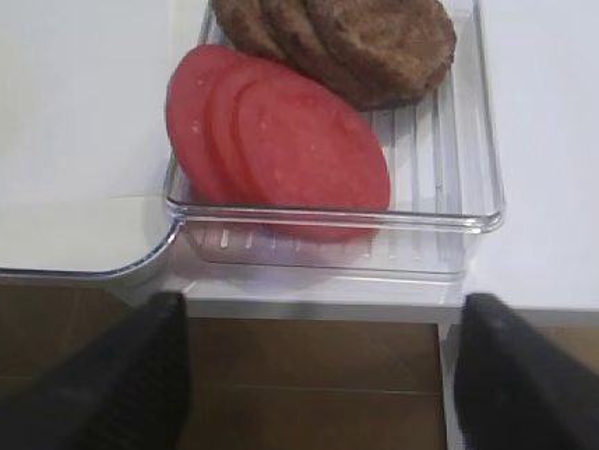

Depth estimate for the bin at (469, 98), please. 0.35m
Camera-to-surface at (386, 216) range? 0.26m
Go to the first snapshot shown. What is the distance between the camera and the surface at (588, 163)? 0.33m
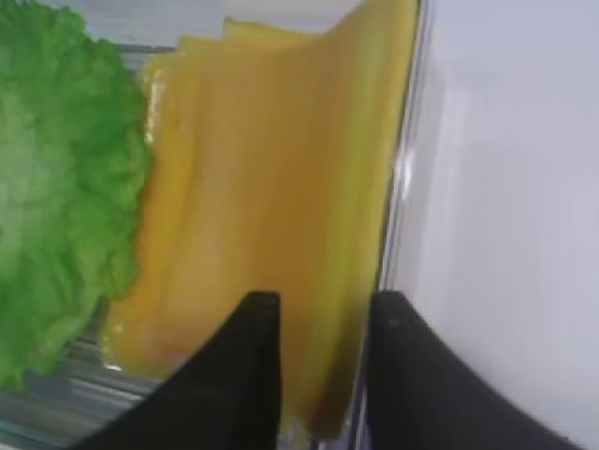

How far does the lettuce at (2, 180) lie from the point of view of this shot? 0.22m
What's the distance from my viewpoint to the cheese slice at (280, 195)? 0.16m
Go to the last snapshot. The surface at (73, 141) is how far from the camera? 0.20m
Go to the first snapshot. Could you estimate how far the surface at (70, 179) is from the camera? 0.33m
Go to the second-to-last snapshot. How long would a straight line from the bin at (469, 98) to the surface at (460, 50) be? 0.03m
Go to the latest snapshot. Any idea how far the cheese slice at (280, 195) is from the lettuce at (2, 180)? 0.10m
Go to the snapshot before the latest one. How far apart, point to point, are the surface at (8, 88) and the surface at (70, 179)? 0.07m
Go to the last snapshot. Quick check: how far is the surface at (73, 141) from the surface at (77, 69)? 0.02m
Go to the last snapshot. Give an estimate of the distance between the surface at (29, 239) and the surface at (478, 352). 0.13m
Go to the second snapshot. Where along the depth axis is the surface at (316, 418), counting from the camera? 0.13m
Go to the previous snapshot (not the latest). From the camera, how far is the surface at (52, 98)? 0.36m
